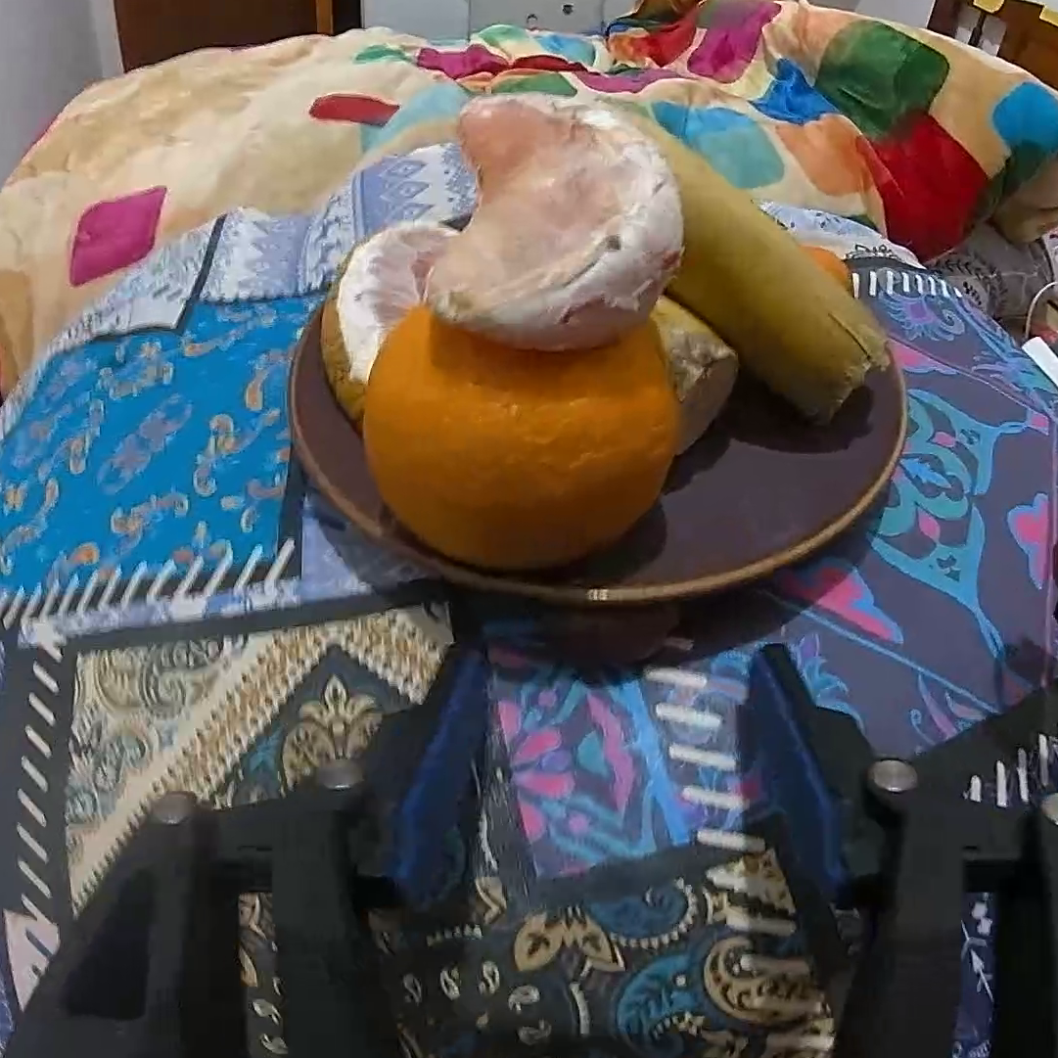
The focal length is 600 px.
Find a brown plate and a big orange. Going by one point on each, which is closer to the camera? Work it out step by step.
Brown plate: pixel (765, 486), depth ≈ 16.0 cm
Big orange: pixel (505, 455), depth ≈ 10.1 cm
Comparison: 10.1 < 16.0
Closer to the camera: big orange
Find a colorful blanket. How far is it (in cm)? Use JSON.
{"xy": [923, 137], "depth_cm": 46.9}
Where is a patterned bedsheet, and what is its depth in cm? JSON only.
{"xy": [129, 606], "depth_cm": 12.7}
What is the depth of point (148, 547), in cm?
13.9
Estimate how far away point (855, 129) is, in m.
0.49
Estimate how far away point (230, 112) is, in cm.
41.8
